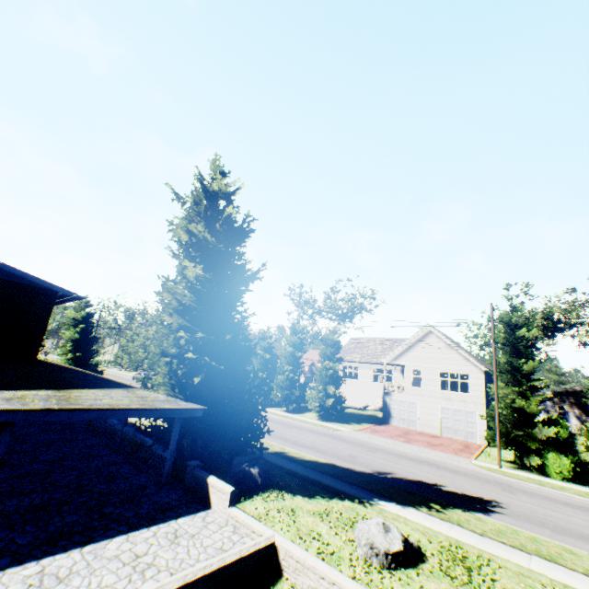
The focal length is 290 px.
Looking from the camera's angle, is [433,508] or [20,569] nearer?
[20,569]

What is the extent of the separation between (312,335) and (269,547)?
52131 mm

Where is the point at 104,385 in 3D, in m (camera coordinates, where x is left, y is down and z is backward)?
(7.51, 3.58, -11.64)

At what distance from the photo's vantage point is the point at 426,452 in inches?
906

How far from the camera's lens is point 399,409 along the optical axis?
32781 mm

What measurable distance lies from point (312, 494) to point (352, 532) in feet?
9.54

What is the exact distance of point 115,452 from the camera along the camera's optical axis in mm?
14453

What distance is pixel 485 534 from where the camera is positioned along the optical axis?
1049cm

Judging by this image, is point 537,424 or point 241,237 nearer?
point 241,237

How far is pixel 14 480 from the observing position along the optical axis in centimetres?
1030

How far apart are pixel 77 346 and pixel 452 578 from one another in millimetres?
35112

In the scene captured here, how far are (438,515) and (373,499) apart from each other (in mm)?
2483

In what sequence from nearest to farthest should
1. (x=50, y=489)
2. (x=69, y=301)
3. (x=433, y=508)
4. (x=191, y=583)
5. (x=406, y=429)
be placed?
(x=191, y=583), (x=50, y=489), (x=433, y=508), (x=69, y=301), (x=406, y=429)

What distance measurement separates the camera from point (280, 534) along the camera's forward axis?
27.9 ft

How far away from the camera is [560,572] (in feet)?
28.4

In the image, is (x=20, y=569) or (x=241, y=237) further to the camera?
(x=241, y=237)

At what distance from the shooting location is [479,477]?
18031 mm

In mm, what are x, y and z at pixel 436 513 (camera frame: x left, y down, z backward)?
(-5643, 8711, -11688)

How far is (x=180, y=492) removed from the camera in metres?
11.0

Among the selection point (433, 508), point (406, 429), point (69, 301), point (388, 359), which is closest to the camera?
point (433, 508)

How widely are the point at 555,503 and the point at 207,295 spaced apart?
20.3 meters

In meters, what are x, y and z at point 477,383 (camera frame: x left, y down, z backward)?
(-17.85, 8.68, -28.78)

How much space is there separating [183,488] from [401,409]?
89.7 feet
